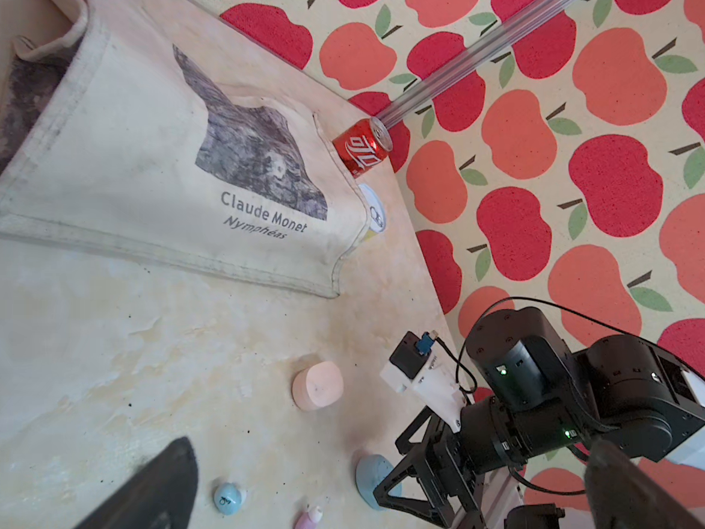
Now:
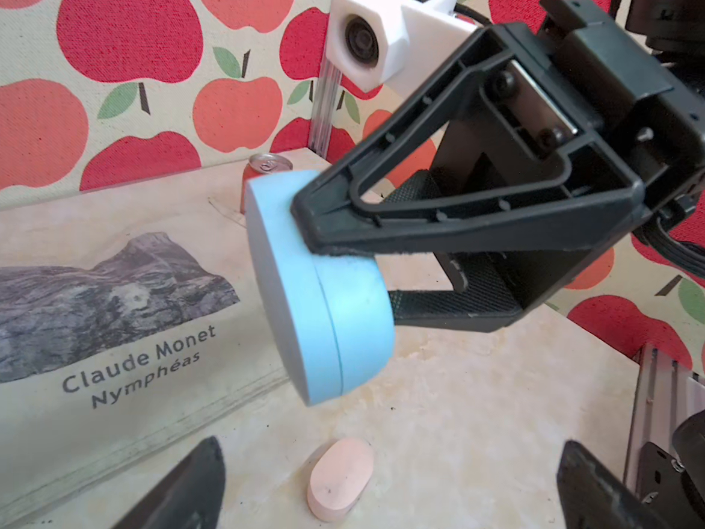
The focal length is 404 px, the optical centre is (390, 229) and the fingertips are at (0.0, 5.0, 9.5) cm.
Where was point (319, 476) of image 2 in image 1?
[313, 375]
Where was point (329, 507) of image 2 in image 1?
[312, 399]
